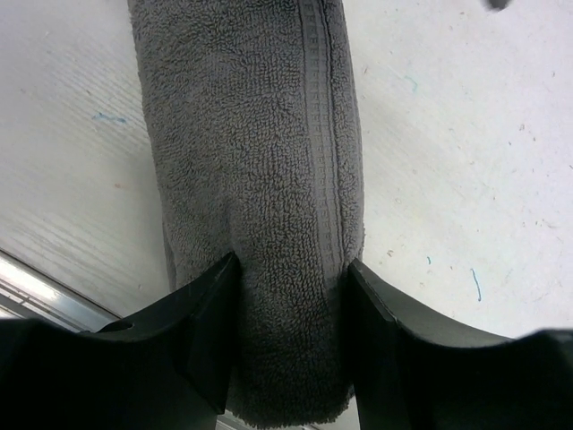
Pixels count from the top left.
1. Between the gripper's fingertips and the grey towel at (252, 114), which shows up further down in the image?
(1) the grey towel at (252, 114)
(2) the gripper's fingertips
(2) the gripper's fingertips
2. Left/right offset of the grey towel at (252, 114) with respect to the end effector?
left: 14 mm
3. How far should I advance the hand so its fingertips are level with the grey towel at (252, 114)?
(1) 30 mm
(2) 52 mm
(1) 30 mm
